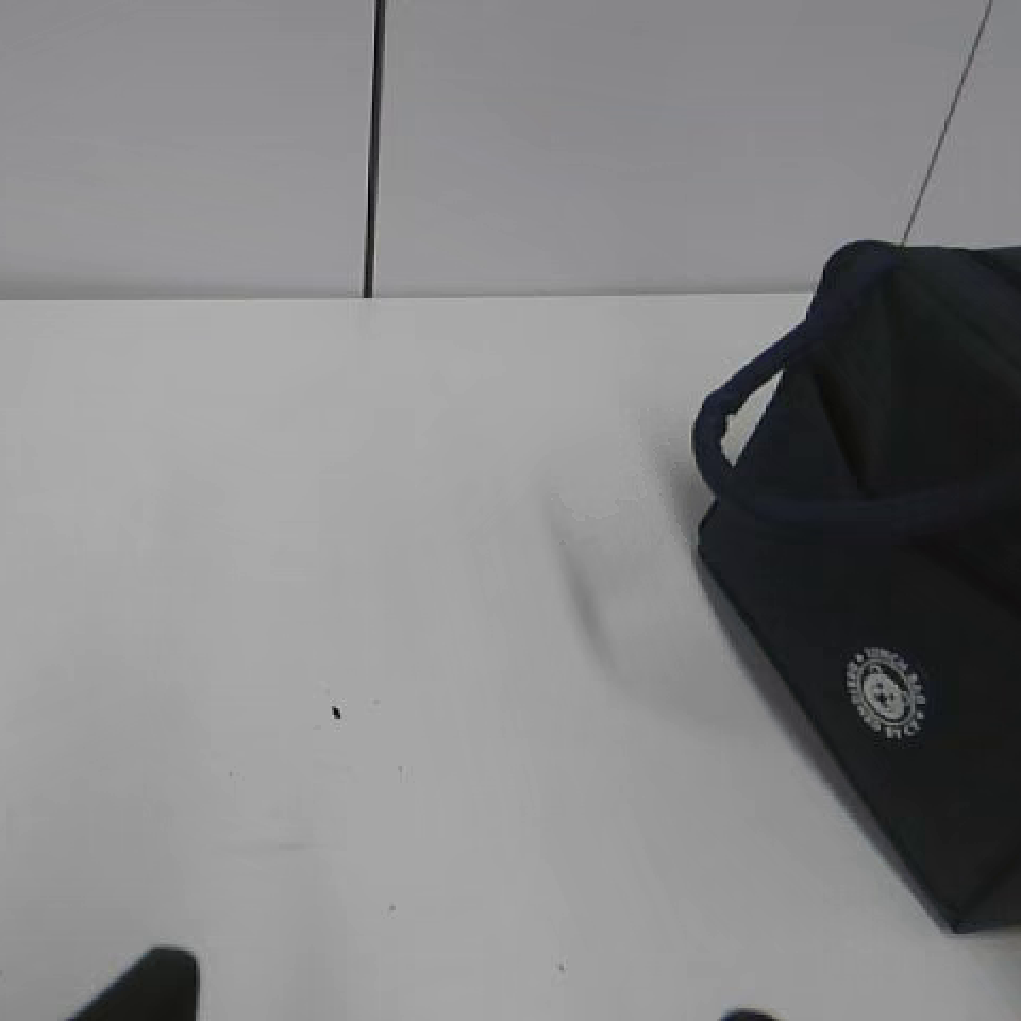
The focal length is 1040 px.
the round white logo - width (m) = 0.034
distance camera to the round white logo (m) = 0.376
